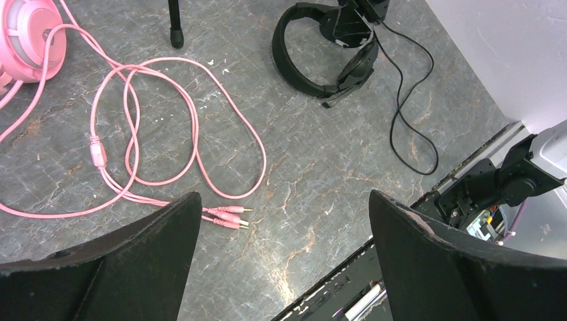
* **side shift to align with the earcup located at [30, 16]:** left: 24.7 cm
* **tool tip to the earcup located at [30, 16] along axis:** 20.7 cm
